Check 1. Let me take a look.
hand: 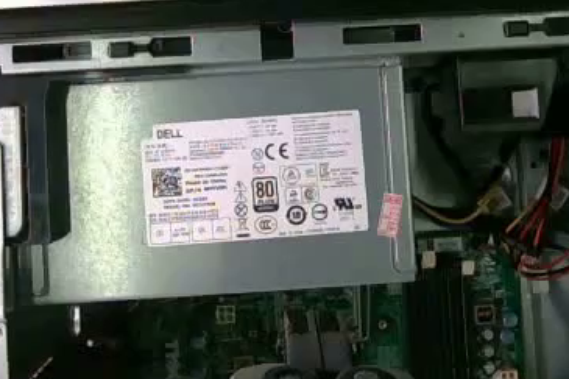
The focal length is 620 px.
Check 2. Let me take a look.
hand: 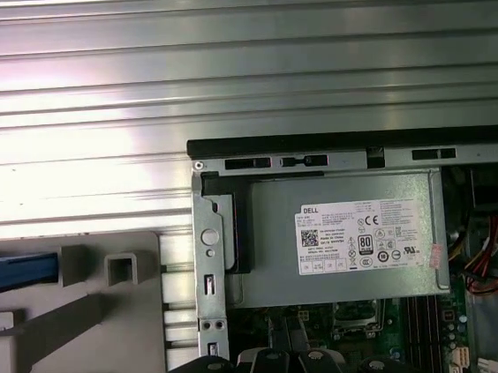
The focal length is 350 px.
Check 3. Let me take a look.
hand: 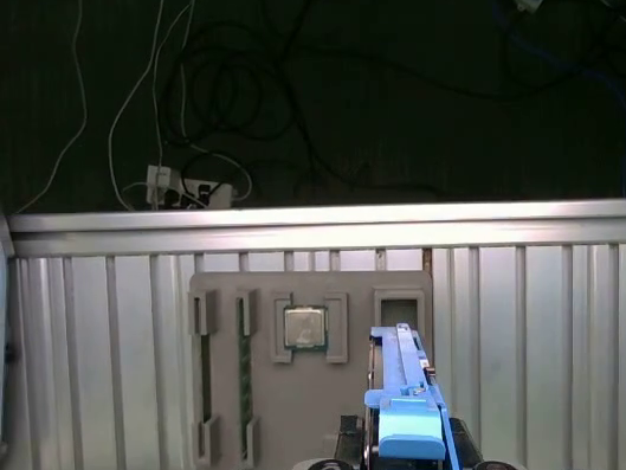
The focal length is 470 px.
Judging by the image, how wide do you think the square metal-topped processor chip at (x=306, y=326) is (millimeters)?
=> 33 mm
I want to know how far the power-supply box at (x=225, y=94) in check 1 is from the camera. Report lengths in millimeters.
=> 217 mm
